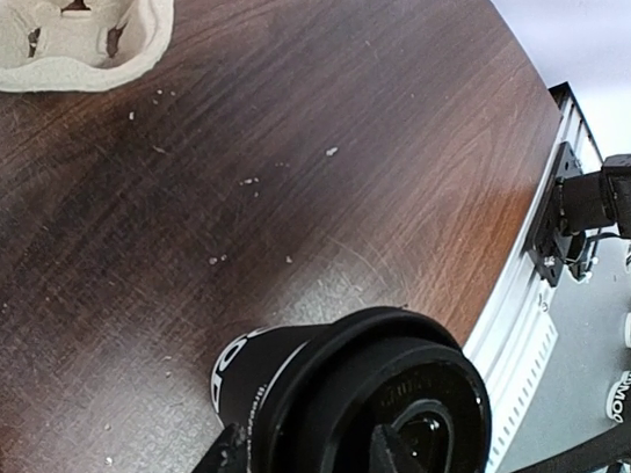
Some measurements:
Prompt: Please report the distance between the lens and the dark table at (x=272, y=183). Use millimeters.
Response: The depth is 223 mm.

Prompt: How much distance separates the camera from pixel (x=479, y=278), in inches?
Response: 12.0 in.

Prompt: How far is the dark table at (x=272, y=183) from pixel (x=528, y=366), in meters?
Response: My estimate is 0.303 m.

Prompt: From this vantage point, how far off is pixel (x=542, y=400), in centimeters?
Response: That's 34.1 cm.

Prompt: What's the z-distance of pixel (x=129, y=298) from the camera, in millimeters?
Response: Somewhere near 176 mm.

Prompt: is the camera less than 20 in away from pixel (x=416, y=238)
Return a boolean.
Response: True

